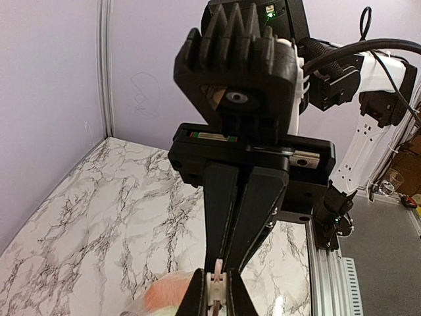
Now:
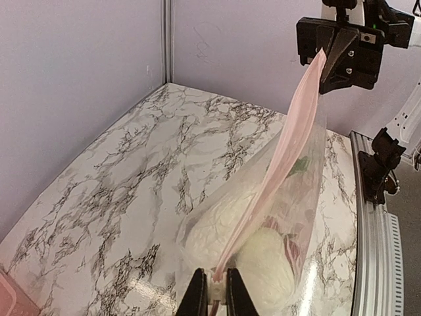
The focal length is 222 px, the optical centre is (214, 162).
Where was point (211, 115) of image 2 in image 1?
[151, 175]
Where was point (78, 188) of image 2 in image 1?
[25, 265]
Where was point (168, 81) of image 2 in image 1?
[109, 135]
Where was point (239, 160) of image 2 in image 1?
[180, 227]
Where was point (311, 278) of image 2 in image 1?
out of view
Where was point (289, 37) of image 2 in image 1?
hidden
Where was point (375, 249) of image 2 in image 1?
[330, 299]
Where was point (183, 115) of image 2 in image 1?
[122, 177]
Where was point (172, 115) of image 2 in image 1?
[112, 178]
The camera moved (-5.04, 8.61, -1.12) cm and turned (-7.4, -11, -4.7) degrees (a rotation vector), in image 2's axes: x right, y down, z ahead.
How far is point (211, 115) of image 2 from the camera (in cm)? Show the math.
Same point in image 1: (151, 175)
Lens distortion: small
Without the rotation = (151, 175) rotated by (7.4, 11, 4.7) degrees = (195, 143)
Parallax in y = 143 - 115 = 28 px
Pixels from centre = 143 - 162 = -19 px
Depth = (focal length * move down - pixels from centre * move ahead) / parallax = (222 * 8.61 - (-19) * (-1.12)) / 28 = (1911.42 - 21.28) / 28 = 1890.14 / 28 = 67.5 cm
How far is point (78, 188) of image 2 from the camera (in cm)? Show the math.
Same point in image 1: (25, 265)
Lens distortion: too large to triangulate
Estimated depth: about 44.1 cm
